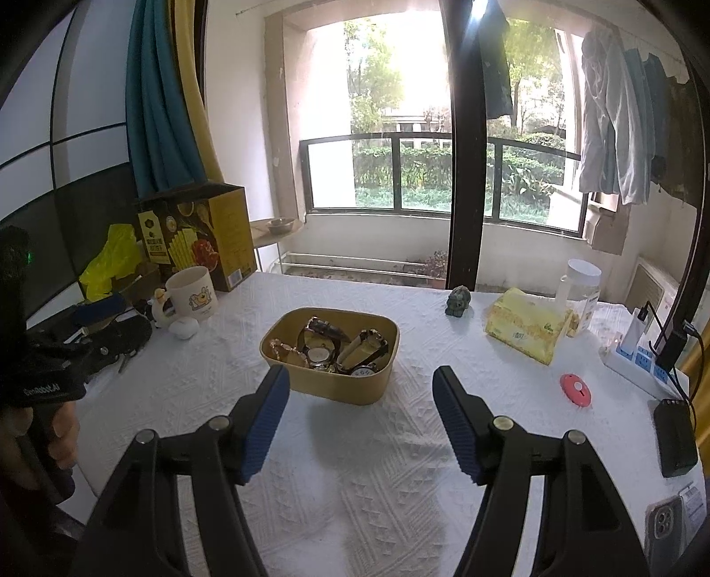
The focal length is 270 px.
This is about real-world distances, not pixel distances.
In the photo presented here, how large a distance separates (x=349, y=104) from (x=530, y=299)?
2.043 m

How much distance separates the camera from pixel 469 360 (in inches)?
13.74

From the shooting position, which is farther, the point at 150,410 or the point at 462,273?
the point at 462,273

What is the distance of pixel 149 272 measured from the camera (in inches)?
20.76

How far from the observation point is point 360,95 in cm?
165.4

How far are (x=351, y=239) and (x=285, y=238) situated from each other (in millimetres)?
1045

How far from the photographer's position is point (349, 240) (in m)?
2.171

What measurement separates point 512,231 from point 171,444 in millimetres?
2045

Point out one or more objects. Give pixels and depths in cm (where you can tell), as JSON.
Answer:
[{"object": "phone", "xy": [666, 528]}, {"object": "small figurine", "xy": [458, 301], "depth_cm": 43.0}, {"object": "power strip", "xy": [644, 360]}, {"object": "red disc", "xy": [576, 389], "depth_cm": 25.3}, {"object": "jar", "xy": [581, 284], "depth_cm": 31.7}, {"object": "tan box", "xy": [342, 391], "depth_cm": 29.4}]

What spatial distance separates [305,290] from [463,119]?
490mm

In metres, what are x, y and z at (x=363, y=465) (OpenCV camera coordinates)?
(0.005, 0.167, 0.234)

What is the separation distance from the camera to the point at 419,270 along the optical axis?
203.6 centimetres

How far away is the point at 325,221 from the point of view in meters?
2.159

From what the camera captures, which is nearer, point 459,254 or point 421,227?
point 459,254

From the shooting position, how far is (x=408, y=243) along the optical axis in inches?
79.12

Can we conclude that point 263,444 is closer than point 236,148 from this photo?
Yes

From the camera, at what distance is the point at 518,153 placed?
150.0 cm

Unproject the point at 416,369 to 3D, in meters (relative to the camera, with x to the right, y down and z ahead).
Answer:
(0.076, 0.096, 0.347)
